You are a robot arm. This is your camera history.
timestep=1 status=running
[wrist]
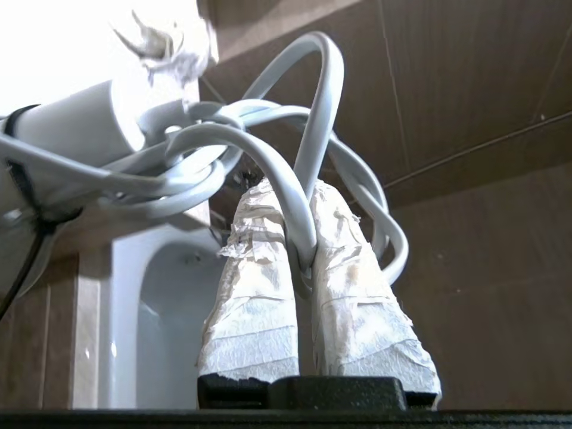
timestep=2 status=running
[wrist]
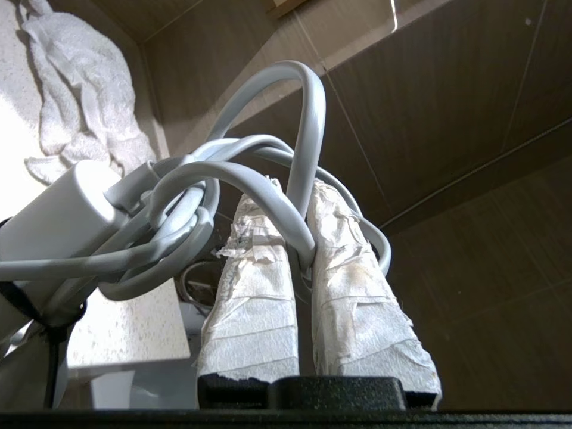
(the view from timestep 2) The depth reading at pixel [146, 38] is 68.0 centimetres.
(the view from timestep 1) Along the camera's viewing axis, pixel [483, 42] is 69.9 centimetres out.
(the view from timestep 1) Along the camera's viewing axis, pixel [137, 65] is 46.6 centimetres out.
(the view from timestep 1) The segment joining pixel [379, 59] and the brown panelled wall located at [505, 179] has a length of 81.4 centimetres.
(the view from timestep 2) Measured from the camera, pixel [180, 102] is 62.3 centimetres away.
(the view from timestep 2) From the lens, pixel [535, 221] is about 119.7 centimetres away.
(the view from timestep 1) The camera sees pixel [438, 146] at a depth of 103.9 centimetres.
